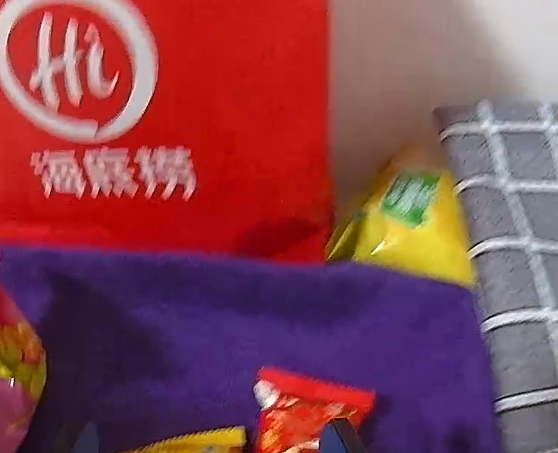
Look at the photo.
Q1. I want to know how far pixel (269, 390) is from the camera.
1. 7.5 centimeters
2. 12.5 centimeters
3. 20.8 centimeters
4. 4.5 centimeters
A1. 3. 20.8 centimeters

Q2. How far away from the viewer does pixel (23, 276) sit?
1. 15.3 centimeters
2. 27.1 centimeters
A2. 2. 27.1 centimeters

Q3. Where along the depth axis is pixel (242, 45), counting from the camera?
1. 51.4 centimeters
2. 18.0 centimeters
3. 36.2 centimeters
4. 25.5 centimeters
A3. 2. 18.0 centimeters

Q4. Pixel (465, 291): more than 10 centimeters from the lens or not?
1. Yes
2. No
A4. 1. Yes

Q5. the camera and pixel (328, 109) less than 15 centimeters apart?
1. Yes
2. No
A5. 2. No

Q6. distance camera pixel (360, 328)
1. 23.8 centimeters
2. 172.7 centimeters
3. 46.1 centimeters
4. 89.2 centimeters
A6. 1. 23.8 centimeters

